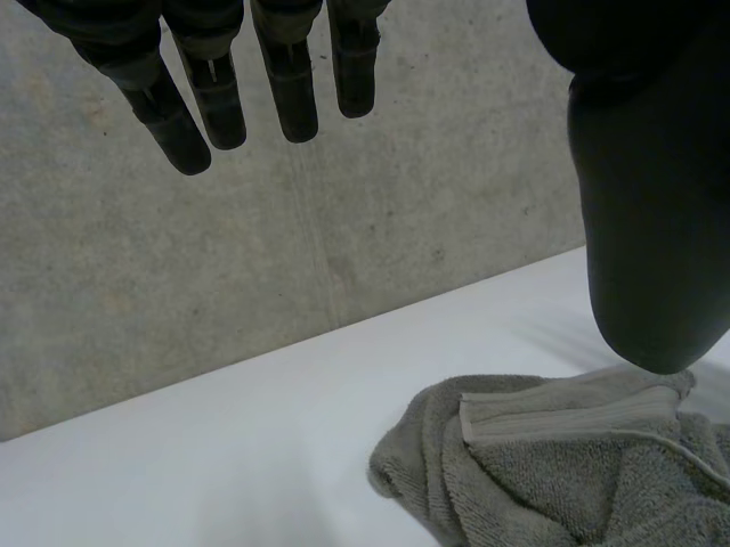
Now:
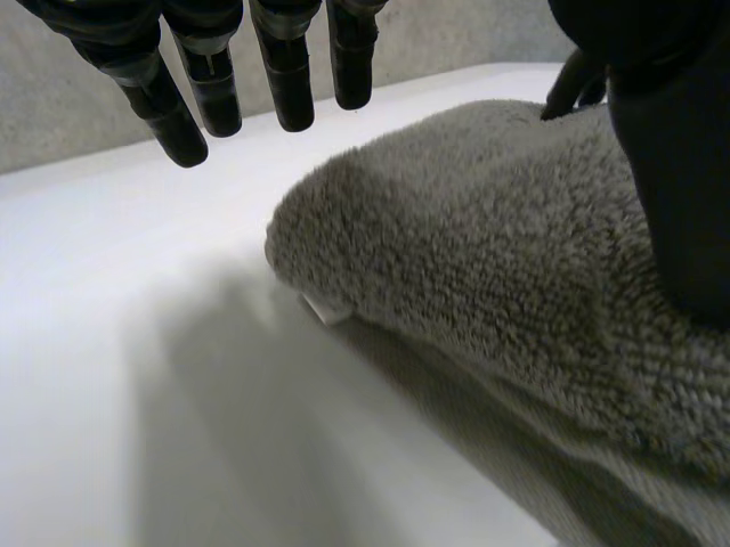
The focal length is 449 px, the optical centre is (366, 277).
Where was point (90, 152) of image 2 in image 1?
[288, 343]
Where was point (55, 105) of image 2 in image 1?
[269, 311]
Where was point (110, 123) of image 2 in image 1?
[303, 320]
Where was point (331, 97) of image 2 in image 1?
[476, 281]
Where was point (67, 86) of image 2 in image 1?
[279, 297]
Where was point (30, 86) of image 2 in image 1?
[255, 300]
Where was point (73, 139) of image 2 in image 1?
[277, 335]
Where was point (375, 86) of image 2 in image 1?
[515, 266]
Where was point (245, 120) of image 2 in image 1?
[406, 310]
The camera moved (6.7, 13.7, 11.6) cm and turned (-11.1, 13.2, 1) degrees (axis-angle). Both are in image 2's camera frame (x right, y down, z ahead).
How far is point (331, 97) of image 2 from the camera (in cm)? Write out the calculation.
Same point in image 1: (476, 281)
Lens distortion: small
Corrected for the turn = (476, 281) rotated by (11.1, -13.2, -1) degrees = (370, 193)
Disparity in y = 193 - 97 = 96 px
Pixels from centre = 193 - 277 = -84 px
Depth = (focal length * move down - pixels from centre * move ahead) / disparity = (449 * 13.7 - (-84) * 11.6) / 96 = (6151.3 - (-974.4)) / 96 = 7125.7 / 96 = 74.2 cm
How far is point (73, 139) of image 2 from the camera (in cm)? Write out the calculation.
Same point in image 1: (277, 335)
Lens distortion: small
Corrected for the turn = (277, 335) rotated by (11.1, -13.2, -1) degrees = (163, 251)
Disparity in y = 251 - 139 = 112 px
Pixels from centre = 251 - 277 = -26 px
Depth = (focal length * move down - pixels from centre * move ahead) / disparity = (449 * 13.7 - (-26) * 11.6) / 112 = (6151.3 - (-301.6)) / 112 = 6452.9 / 112 = 57.6 cm
